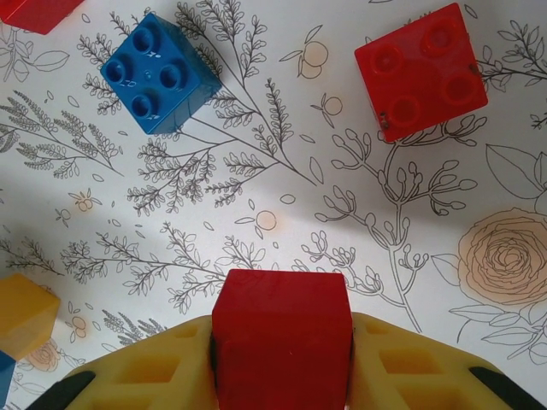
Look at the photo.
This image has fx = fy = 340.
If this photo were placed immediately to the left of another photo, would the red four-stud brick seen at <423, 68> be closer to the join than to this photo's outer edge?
yes

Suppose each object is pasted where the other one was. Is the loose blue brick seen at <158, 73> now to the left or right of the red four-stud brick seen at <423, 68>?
right

